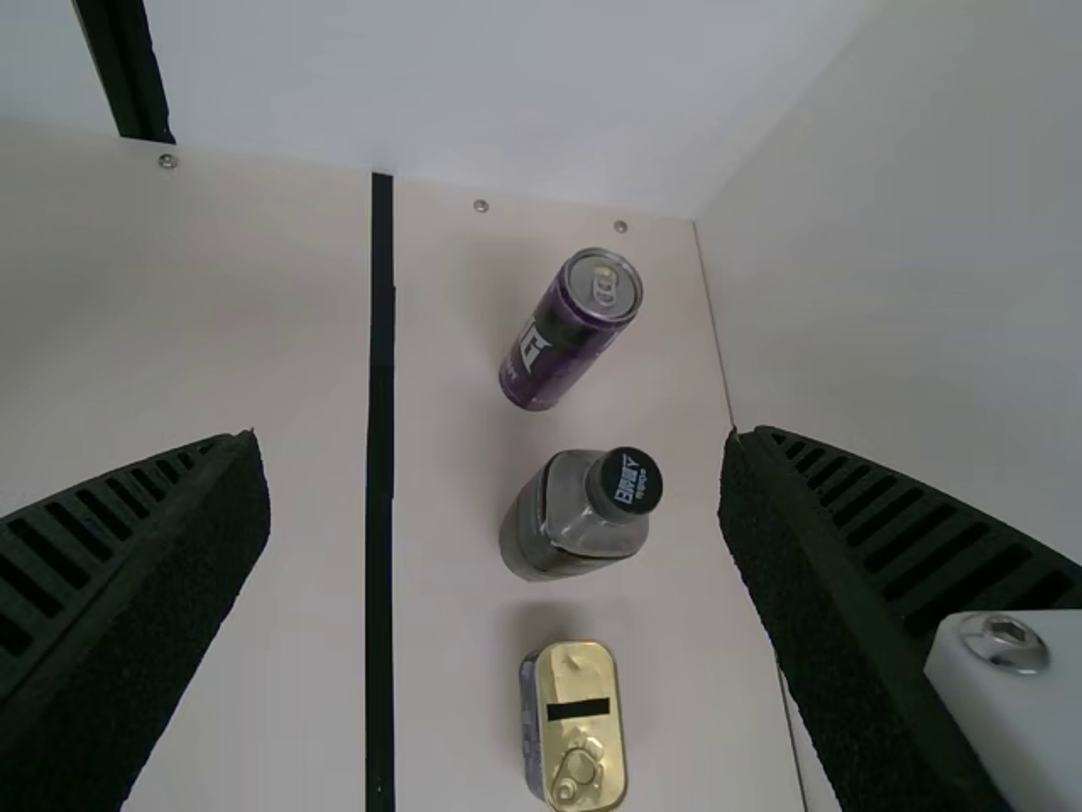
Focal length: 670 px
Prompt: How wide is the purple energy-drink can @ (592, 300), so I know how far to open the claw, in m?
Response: 0.052 m

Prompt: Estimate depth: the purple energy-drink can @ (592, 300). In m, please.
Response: 0.418 m

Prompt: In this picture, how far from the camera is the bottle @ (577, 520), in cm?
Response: 37.9 cm

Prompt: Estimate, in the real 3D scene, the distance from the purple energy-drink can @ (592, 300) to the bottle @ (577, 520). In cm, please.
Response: 13.7 cm

